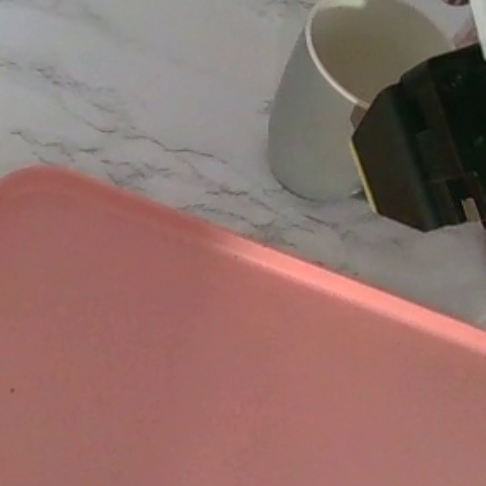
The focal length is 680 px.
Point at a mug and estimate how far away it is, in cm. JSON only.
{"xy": [363, 37], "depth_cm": 35.9}
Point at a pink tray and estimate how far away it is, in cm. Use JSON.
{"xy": [150, 432], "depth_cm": 31.6}
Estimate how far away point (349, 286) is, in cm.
37.2
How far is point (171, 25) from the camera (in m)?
0.444
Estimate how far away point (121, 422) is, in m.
0.315
